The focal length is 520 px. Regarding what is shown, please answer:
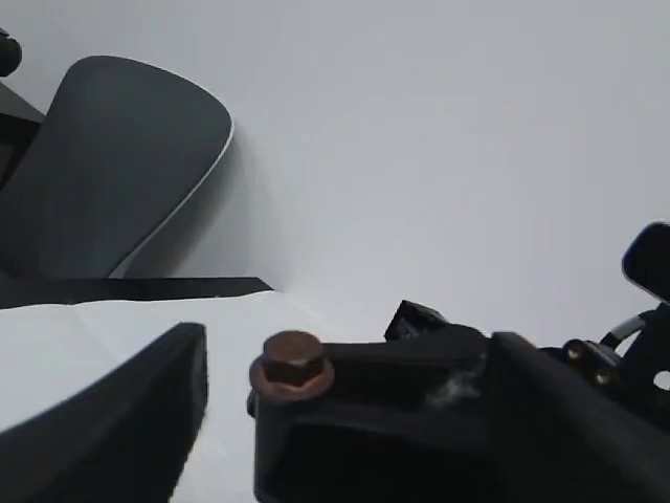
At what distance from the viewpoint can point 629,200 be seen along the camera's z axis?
0.658 metres

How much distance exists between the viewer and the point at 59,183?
102.5cm

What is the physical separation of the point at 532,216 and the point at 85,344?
57.3cm

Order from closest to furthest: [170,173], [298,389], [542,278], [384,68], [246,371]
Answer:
[298,389], [246,371], [542,278], [384,68], [170,173]

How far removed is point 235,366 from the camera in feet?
2.007

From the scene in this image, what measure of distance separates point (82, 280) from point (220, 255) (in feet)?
1.169

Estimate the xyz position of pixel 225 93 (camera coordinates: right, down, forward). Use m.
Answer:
(-0.208, -0.255, 0.979)

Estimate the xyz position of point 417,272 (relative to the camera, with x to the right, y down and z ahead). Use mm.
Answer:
(126, 68, 799)

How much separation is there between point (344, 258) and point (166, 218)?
0.317 meters

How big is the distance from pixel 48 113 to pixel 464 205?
89.2cm

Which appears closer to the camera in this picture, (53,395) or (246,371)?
(53,395)

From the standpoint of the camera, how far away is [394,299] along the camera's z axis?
2.679 feet

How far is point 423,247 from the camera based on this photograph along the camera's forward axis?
79.3 centimetres

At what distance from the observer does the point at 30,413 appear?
412mm

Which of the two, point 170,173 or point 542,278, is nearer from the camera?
point 542,278

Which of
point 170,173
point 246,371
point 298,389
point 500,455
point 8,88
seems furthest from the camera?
point 8,88

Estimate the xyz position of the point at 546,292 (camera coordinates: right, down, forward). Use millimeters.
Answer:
(286, 87, 705)

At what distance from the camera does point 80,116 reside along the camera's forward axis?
1.056m

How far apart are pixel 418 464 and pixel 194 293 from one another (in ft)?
2.211

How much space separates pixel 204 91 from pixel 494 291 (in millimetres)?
636

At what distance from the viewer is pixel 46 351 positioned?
19.31 inches

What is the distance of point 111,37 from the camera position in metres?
1.136

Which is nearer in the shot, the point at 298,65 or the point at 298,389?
the point at 298,389
